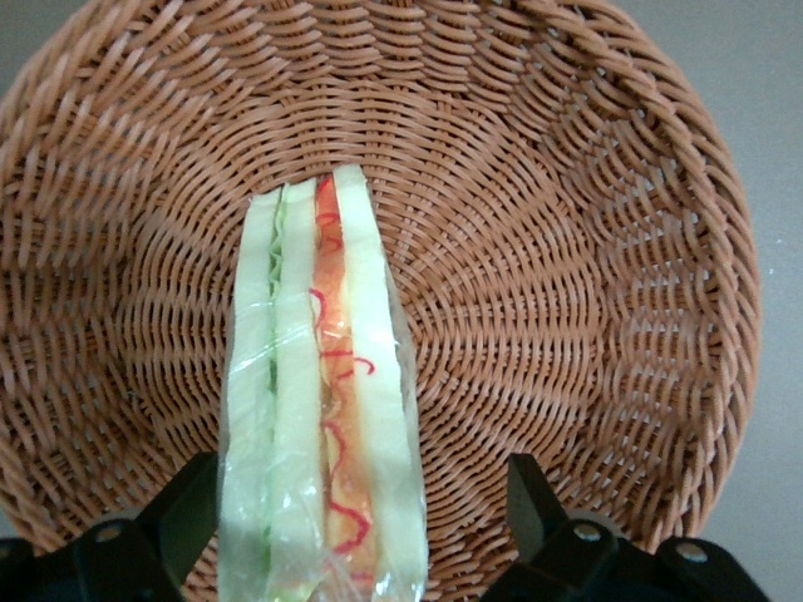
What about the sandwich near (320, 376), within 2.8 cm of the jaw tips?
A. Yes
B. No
B. No
